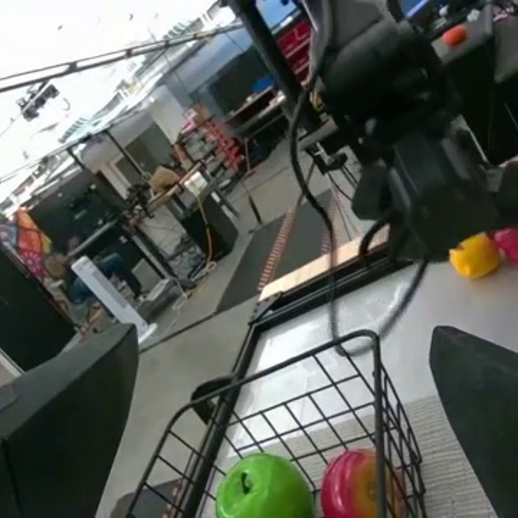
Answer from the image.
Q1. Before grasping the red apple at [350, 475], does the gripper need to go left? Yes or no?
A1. no

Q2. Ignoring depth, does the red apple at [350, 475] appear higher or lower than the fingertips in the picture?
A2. lower

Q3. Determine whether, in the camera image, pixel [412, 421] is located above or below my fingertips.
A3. below

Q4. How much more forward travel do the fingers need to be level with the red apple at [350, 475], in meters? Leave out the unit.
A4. 0.173

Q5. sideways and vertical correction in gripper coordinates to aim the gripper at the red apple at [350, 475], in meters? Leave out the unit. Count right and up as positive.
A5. 0.067, -0.209

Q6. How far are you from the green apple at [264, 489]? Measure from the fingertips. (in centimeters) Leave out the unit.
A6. 31.1

